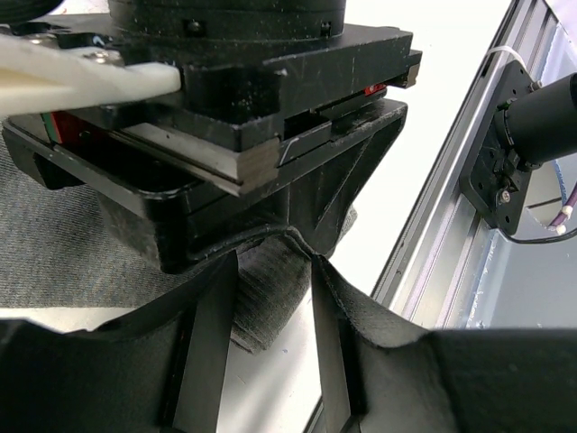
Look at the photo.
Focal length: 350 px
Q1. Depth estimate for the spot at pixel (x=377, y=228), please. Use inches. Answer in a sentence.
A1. The camera is separated from the spot at pixel (x=377, y=228) by 9.1 inches.

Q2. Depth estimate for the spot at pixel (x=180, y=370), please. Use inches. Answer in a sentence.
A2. The camera is separated from the spot at pixel (x=180, y=370) by 2.9 inches.

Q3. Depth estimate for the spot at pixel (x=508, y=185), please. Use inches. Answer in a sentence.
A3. The camera is separated from the spot at pixel (x=508, y=185) by 11.8 inches.

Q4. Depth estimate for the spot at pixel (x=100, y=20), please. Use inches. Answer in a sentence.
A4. The camera is separated from the spot at pixel (x=100, y=20) by 3.1 inches.

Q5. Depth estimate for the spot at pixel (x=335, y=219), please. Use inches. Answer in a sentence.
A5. The camera is separated from the spot at pixel (x=335, y=219) by 6.1 inches.

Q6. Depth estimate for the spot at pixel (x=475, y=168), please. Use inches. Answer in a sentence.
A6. The camera is separated from the spot at pixel (x=475, y=168) by 11.2 inches.

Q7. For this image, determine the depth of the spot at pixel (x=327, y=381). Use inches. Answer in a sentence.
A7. From the lens, the spot at pixel (x=327, y=381) is about 3.4 inches away.

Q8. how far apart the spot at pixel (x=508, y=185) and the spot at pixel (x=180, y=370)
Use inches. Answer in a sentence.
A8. The spot at pixel (x=180, y=370) lies at a distance from the spot at pixel (x=508, y=185) of about 12.4 inches.

